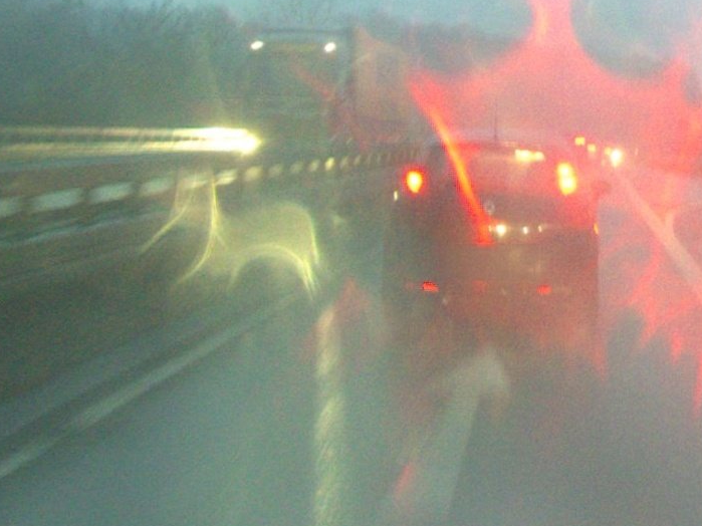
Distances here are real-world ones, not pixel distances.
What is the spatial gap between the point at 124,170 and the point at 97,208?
34 cm

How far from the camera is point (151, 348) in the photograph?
10.6 meters

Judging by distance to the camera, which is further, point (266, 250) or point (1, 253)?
point (266, 250)

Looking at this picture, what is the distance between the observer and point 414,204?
11.1 metres

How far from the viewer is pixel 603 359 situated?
10883 millimetres

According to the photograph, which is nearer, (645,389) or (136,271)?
(645,389)

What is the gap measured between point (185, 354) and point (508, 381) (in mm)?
2164

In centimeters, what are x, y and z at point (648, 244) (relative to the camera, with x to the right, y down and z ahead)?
(203, -11, 1103)

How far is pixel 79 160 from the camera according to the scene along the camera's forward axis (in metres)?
12.4

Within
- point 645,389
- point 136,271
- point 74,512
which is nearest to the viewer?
point 74,512

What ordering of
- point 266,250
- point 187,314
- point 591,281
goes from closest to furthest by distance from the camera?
point 591,281
point 187,314
point 266,250

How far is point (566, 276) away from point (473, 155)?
1024 millimetres

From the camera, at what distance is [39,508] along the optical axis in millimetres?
6184

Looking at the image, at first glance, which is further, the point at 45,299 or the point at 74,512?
the point at 45,299

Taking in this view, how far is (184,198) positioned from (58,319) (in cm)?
476

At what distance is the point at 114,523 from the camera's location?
6.29 metres

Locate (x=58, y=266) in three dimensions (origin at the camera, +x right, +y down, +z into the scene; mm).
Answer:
(-1857, 11, 10868)

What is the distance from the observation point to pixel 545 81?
35.9 feet

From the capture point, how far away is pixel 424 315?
11142mm

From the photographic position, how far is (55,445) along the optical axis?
7955 millimetres

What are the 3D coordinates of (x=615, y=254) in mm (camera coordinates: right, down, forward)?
(1794, -45, 10992)

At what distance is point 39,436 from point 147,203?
630 cm

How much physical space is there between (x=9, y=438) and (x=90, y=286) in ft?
15.4
